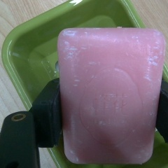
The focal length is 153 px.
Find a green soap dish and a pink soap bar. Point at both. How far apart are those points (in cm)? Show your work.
Green soap dish: at (26, 52), depth ≈ 10.3 cm
Pink soap bar: at (110, 94), depth ≈ 7.0 cm
Difference in the image plane ≈ 6.0 cm
Depth difference = 10.3 - 7.0 = 3.3 cm
Total distance = √(difference in the image plane² + depth difference²) = √(6.0² + 3.3²) = 6.8 cm
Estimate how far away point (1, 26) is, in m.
0.13
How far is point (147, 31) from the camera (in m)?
0.07
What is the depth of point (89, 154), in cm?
7.7
